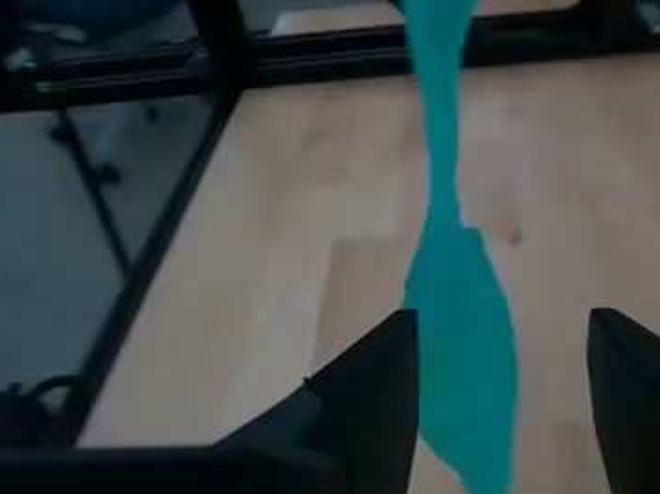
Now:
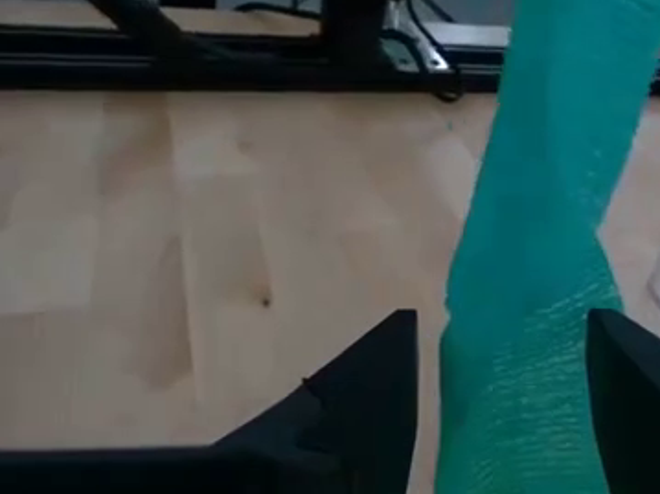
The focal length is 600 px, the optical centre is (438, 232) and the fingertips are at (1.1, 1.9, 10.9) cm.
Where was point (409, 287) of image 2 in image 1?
[644, 235]
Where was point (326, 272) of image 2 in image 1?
[569, 220]
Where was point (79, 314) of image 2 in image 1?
[389, 243]
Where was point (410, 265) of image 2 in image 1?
[648, 215]
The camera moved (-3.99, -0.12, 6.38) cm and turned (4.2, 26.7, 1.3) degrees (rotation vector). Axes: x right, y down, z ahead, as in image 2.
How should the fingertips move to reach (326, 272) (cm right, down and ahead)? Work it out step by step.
Same point in image 1: (569, 220)
Lens distortion: small
With the camera's turn undone = (569, 220) rotated by (-4.2, -26.7, -1.3) degrees = (284, 265)
Parallax in x = 284 - 326 = -42 px
Pixels from centre = 284 - 438 = -154 px
Depth = (focal length * move right - pixels from centre * move ahead) / parallax = (600 * (-3.99) - (-154) * 6.38) / (-42) = (-2394 - (-982.52)) / (-42) = -1411.48 / (-42) = 33.6 cm
Right of the camera = (x - centre x) * depth / focal length = (326 - 438) * 33.6 / 600 = -6.3 cm
Down from the camera = (y - centre y) * depth / focal length = (272 - 232) * 33.6 / 600 = 2.2 cm
Offset = (right, down, depth) - fingertips = (-6.3, 2.2, 33.6) - (1.1, 1.9, 10.9) = (-7.4, 0.3, 22.7) cm
Would the fingertips close on that exact spot? no
